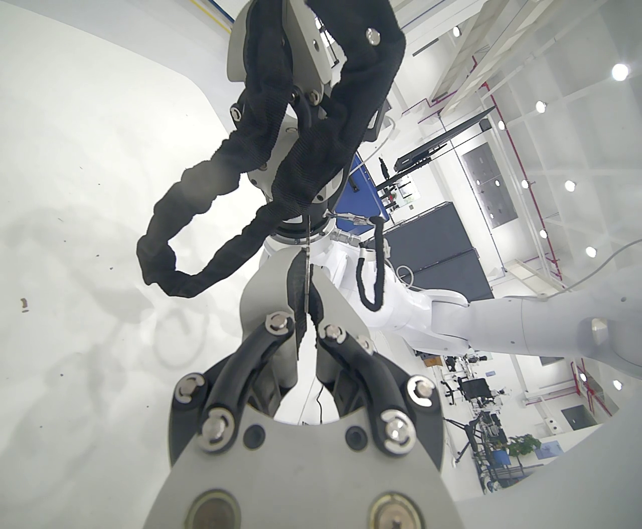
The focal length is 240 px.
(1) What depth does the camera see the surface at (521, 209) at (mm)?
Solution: 5259 mm.
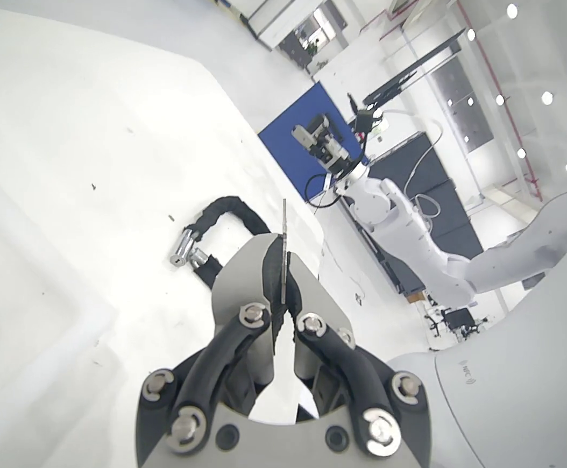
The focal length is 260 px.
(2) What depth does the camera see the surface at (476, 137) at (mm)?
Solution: 5676 mm.
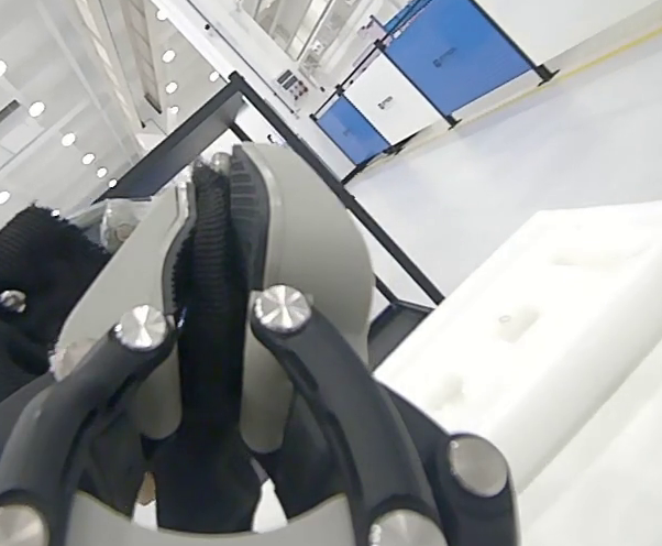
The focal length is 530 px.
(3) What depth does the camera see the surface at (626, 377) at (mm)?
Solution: 425 mm.
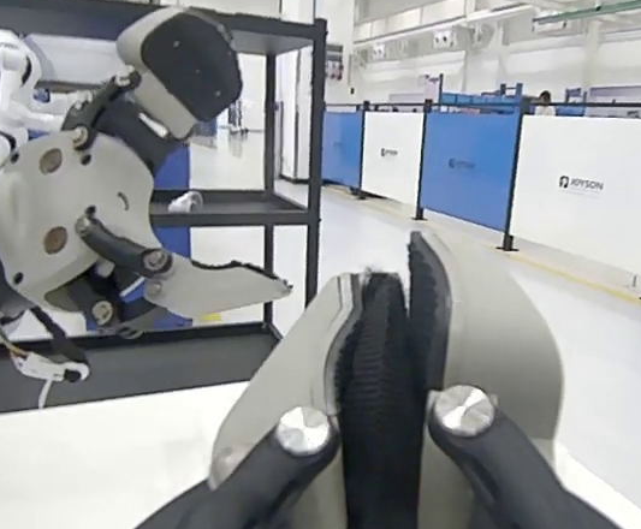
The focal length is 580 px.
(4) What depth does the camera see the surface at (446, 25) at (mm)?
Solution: 4988 mm.
